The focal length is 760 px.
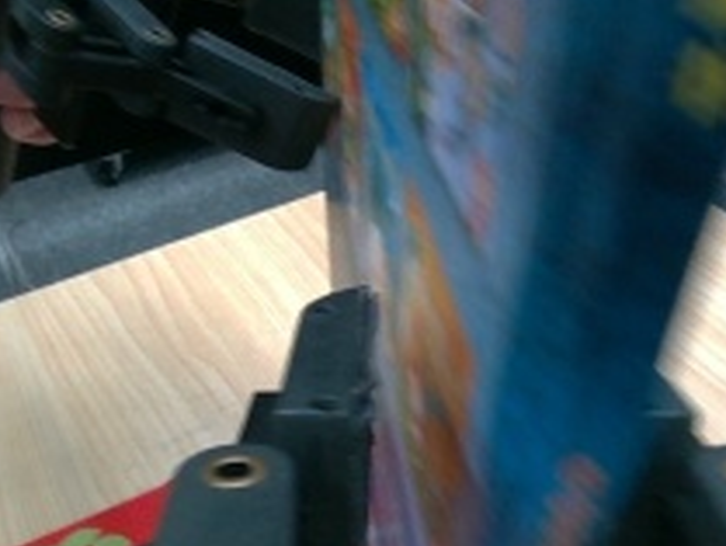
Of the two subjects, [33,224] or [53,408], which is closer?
[53,408]

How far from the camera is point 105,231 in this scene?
150.2 cm

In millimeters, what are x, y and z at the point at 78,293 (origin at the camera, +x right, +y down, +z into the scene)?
(-164, 12, 441)

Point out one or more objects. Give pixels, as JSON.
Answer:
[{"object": "book", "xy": [522, 147]}]

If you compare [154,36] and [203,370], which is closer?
[154,36]

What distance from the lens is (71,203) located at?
158.3 cm

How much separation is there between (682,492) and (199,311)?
1.238ft

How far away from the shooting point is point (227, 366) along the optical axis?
39.2 cm

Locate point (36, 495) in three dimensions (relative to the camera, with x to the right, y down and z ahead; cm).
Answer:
(-14.4, 9.9, 33.4)

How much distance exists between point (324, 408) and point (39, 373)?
35.5cm

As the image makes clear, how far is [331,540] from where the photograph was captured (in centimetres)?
7.8

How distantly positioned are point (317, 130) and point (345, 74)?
0.070 ft

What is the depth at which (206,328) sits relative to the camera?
41.6cm

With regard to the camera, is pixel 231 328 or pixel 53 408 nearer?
pixel 53 408

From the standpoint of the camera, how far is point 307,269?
0.453 meters

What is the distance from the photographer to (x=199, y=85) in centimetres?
18.6

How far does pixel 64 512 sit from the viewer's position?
0.326m
